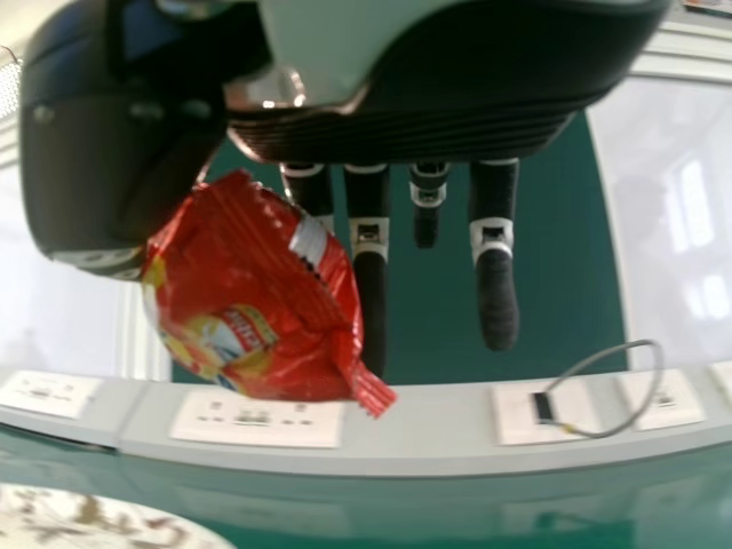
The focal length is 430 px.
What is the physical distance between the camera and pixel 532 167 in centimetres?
58.2

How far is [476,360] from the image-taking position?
556mm

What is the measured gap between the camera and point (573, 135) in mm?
584

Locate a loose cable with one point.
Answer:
(659, 365)

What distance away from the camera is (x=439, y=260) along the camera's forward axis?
580mm
